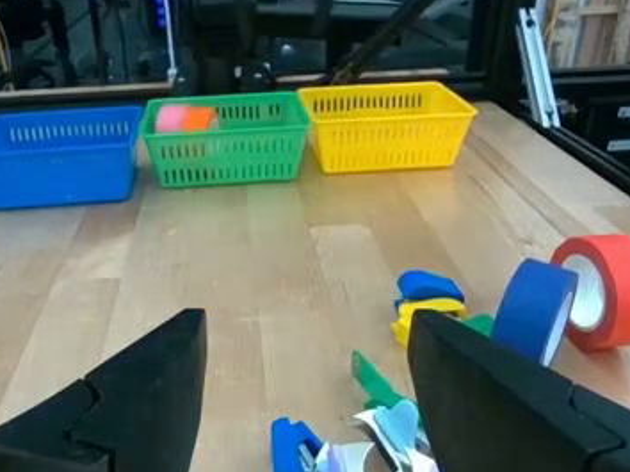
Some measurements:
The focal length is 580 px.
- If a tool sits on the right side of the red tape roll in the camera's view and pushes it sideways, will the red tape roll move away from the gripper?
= no
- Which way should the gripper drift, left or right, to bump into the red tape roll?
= right
